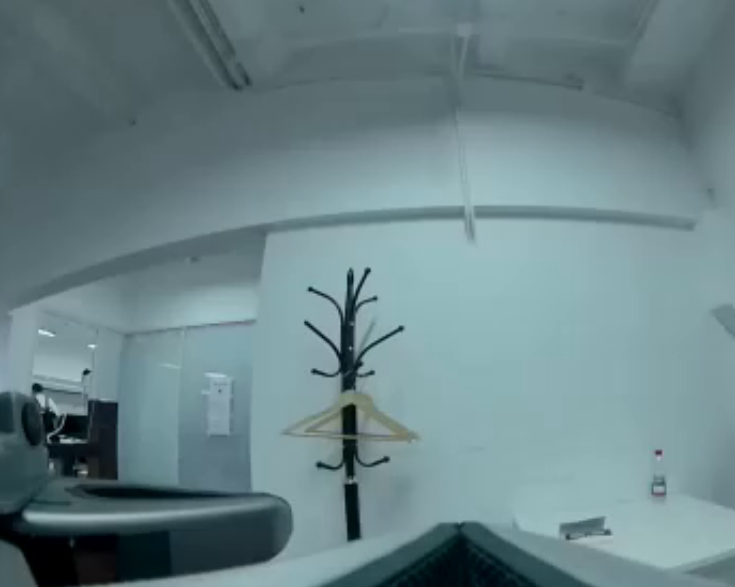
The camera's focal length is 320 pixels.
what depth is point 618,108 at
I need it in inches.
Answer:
61.9 in.
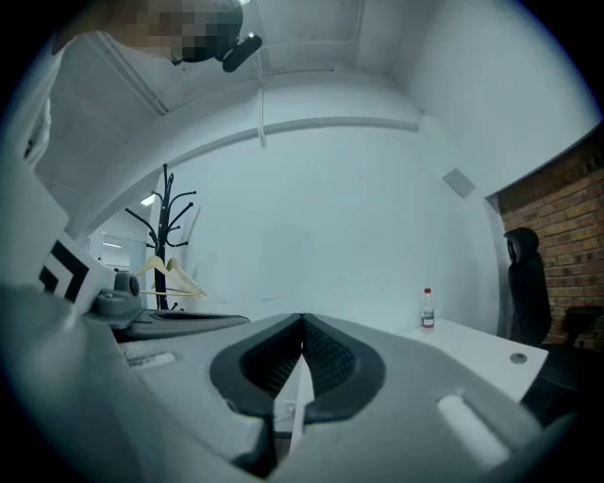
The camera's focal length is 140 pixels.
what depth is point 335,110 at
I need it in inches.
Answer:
33.0 in.
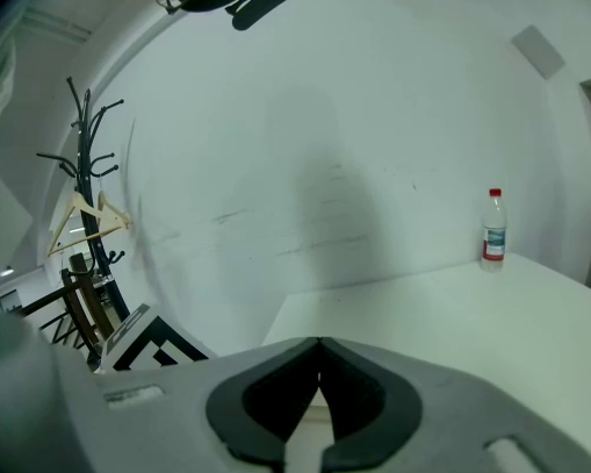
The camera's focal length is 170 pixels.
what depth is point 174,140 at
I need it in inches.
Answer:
22.3 in.
